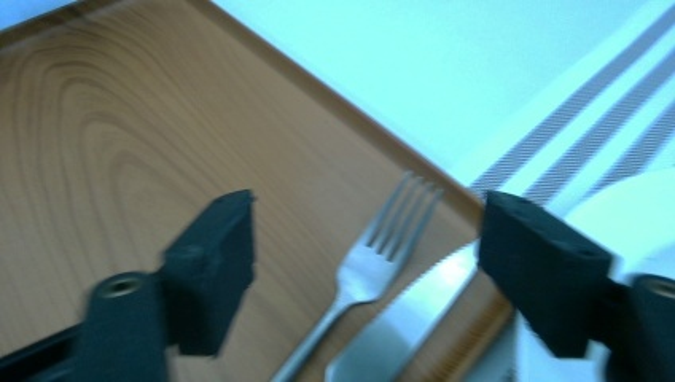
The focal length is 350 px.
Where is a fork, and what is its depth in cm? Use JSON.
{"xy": [382, 245], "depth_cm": 16.7}
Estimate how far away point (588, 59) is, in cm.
24.5
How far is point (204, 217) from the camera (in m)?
0.082
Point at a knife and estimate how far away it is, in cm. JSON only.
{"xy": [406, 317], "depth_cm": 14.6}
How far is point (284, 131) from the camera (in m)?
0.212
